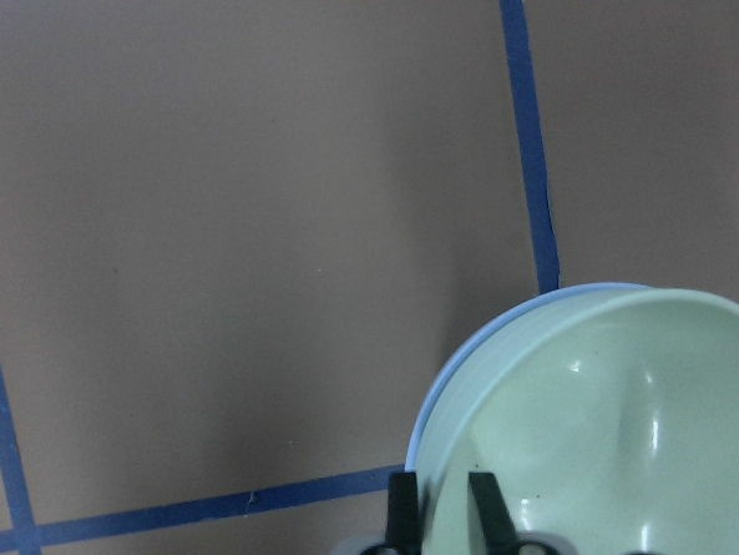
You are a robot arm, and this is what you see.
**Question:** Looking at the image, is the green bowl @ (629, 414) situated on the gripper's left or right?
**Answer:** right

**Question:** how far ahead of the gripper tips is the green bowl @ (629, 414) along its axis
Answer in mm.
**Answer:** 61

